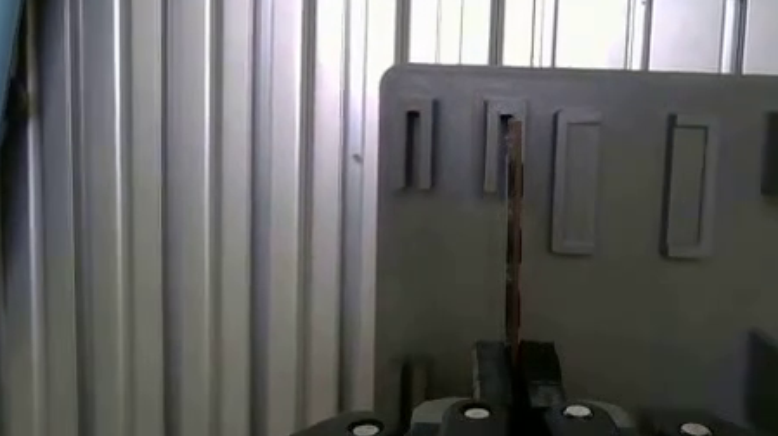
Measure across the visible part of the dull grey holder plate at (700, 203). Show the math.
Real size ≈ 14.1 cm
Opposite edges: (633, 407), (648, 73)
Size in pixels = √((648 - 633)² + (407 - 73)²) = 334 px
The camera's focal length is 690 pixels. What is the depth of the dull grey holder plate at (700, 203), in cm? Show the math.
Distance from the camera = focal length × real size / size in pixels = 690 × 14.1 / 334 = 29.1 cm
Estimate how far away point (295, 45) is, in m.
0.290
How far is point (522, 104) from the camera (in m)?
0.270
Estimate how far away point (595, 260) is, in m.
0.287
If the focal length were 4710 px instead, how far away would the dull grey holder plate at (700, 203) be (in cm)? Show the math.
Distance from the camera = focal length × real size / size in pixels = 4710 × 14.1 / 334 = 198.8 cm
